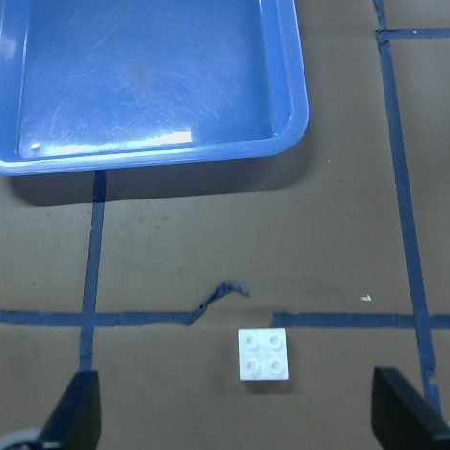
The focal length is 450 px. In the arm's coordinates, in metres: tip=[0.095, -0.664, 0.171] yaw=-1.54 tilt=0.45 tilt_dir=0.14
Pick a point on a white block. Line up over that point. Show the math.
White block: at (263, 357)
Where the gripper would land: (232, 377)
Error right in the picture ≈ 0.020 m
Error up in the picture ≈ 0.011 m
Picture right, in the arm's axes = (cos(yaw), sin(yaw)) = (cos(-1.54), sin(-1.54)) = (0.031, -1.000)
Picture up, in the arm's axes = (-sin(yaw), cos(yaw)) = (1.000, 0.031)
Move = error right · picture right + error up · picture up = 0.020 · (0.031, -1.000) + 0.011 · (1.000, 0.031) = (0.012, -0.020) m
Target = tip + move = (0.095, -0.664) + (0.012, -0.020) = (0.107, -0.684) m
Length of the move = √(0.012² + (-0.020)²) = 0.023 m
Already lined up (within 0.02 m)? 0.023 ≥ 0.02, so no
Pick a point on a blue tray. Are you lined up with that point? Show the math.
Blue tray: at (103, 78)
Where the gripper would land: (232, 377)
Error right in the picture ≈ -0.104 m
Error up in the picture ≈ 0.250 m
Picture right, in the arm's axes = (cos(yaw), sin(yaw)) = (cos(-1.54), sin(-1.54)) = (0.031, -1.000)
Picture up, in the arm's axes = (-sin(yaw), cos(yaw)) = (1.000, 0.031)
Move = error right · picture right + error up · picture up = -0.104 · (0.031, -1.000) + 0.250 · (1.000, 0.031) = (0.247, 0.112) m
Target = tip + move = (0.095, -0.664) + (0.247, 0.112) = (0.342, -0.552) m
Length of the move = √(0.247² + 0.112²) = 0.271 m
Lined up (within 0.02 m)? 0.271 ≥ 0.02, so no
